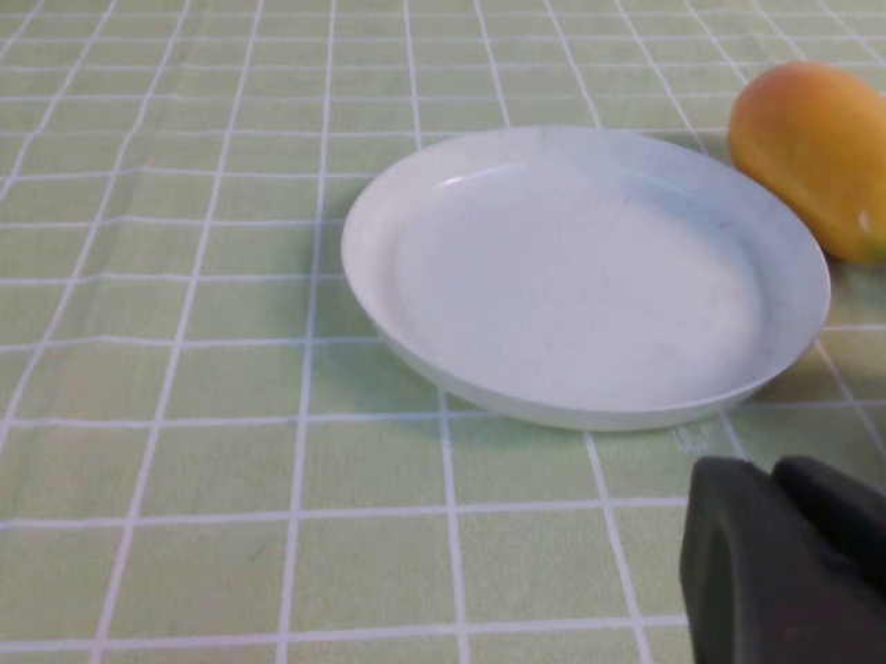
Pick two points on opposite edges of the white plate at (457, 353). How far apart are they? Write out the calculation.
Real size ≈ 17.9 cm
Edges: (345, 271), (830, 287)
Apparent size = √((830 - 345)² + (287 - 271)²) = 485 px
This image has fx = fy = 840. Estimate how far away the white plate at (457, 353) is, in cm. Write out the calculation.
Distance = focal length · real size / apparent size = 840 · 17.9 / 485 = 31.0 cm
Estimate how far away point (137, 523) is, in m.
0.253
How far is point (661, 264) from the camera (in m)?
0.352
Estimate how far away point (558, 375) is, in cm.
30.1
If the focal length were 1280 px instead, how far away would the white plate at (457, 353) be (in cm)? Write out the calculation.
Distance = focal length · real size / apparent size = 1280 · 17.9 / 485 = 47.2 cm
